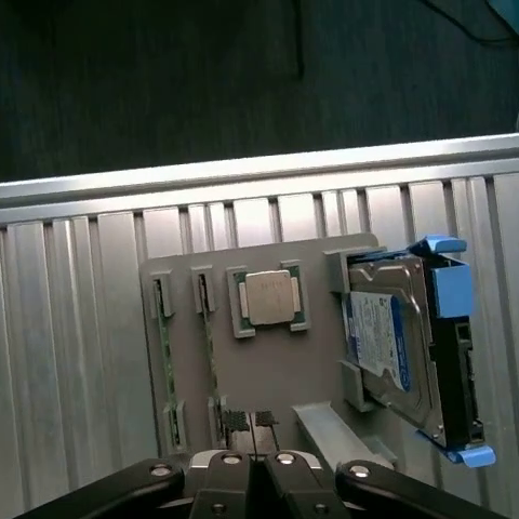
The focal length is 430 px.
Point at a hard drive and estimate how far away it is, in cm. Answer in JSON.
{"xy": [408, 327], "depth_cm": 24.3}
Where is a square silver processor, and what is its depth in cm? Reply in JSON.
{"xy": [266, 294], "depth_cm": 35.3}
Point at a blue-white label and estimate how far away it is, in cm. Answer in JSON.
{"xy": [374, 316], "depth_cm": 29.0}
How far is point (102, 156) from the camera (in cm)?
122.3
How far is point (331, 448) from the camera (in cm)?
27.7
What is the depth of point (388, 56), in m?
1.287
